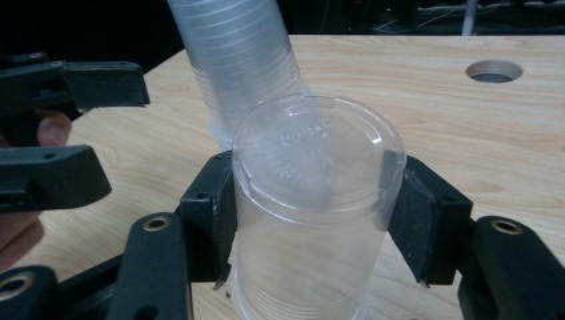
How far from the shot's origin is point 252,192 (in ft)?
0.259

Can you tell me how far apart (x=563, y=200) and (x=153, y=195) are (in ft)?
1.094

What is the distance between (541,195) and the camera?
196 mm

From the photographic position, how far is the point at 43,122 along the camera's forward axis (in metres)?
0.163

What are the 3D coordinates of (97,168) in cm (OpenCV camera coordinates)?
(-6.6, 0.3, 10.3)

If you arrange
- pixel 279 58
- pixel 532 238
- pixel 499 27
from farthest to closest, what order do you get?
1. pixel 499 27
2. pixel 279 58
3. pixel 532 238

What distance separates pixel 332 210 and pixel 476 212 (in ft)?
0.576

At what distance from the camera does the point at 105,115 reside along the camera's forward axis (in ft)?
1.526

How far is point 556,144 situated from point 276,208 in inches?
10.23

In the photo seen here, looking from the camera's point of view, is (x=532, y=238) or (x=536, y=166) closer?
(x=532, y=238)

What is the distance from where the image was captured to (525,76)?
0.943 feet

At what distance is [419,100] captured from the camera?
0.301m

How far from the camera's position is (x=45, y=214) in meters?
0.315

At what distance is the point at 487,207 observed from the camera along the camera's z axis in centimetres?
19.9

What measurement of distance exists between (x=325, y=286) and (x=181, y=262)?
5.0cm

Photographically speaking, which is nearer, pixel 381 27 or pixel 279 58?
pixel 279 58

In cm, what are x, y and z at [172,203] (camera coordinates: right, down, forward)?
(-10.5, 4.1, 28.0)
